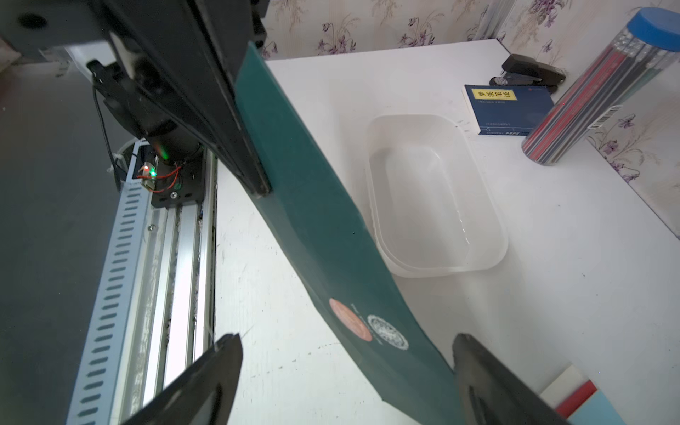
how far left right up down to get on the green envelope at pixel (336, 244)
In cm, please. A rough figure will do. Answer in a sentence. To line the gripper up with the green envelope at pixel (336, 244), it should move 0 cm left and 4 cm up.
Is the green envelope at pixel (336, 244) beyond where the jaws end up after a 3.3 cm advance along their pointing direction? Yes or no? No.
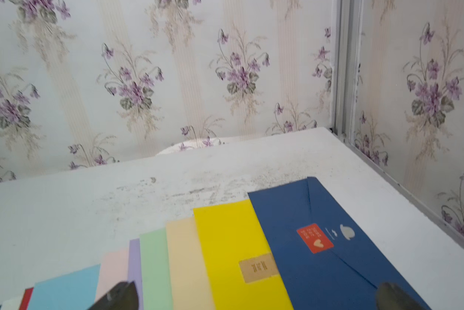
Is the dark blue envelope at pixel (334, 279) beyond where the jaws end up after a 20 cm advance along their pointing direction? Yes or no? No.
